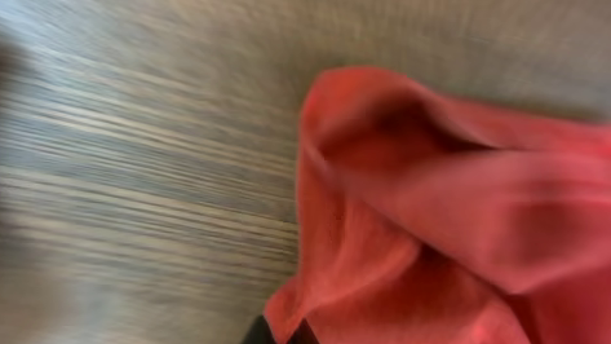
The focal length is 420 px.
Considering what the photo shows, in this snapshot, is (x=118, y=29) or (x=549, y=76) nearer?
(x=118, y=29)

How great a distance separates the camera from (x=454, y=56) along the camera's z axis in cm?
14.0

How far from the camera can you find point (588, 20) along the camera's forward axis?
14.7 cm

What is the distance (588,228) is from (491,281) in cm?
4.0

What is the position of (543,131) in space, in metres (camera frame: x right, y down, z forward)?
(0.079, -0.013, 0.144)

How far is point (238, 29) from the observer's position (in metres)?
0.125

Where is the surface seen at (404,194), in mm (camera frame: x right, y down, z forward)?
(31, 7, 134)

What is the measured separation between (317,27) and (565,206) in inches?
4.07

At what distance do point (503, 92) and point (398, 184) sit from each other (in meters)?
0.050

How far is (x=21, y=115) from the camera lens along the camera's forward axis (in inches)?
4.62

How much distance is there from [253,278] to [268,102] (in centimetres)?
5.9

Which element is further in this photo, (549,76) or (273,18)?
(549,76)

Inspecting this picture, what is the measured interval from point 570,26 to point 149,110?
0.463ft

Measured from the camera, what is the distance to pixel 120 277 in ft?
0.432

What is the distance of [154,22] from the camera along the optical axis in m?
0.120

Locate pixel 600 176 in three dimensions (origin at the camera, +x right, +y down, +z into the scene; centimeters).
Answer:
(10.1, 0.2, 14.8)

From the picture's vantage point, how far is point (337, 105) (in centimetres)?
13.3

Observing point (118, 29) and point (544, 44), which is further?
point (544, 44)

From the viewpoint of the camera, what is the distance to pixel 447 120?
0.443ft

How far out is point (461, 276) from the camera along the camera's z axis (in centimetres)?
14.3

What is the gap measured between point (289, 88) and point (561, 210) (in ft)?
0.333
